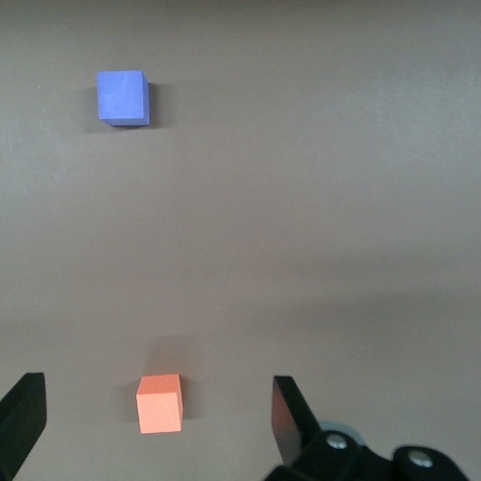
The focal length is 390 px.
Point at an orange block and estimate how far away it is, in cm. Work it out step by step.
Location: (159, 403)
Edge pixels: (157, 376), (161, 432)
Size in the image = sqrt((161 - 157)**2 + (432 - 376)**2) = 56 px
Physical size ~ 8.1 cm
Distance = focal length * physical size / size in the image = 390 * 8.1 / 56 = 56.4 cm
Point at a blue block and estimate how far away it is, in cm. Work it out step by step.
Location: (123, 92)
Edge pixels: (122, 72), (124, 126)
Size in the image = sqrt((124 - 122)**2 + (126 - 72)**2) = 54 px
Physical size ~ 6.9 cm
Distance = focal length * physical size / size in the image = 390 * 6.9 / 54 = 49.8 cm
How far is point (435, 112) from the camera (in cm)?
55.4
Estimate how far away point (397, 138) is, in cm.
56.1
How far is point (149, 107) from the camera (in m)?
0.563
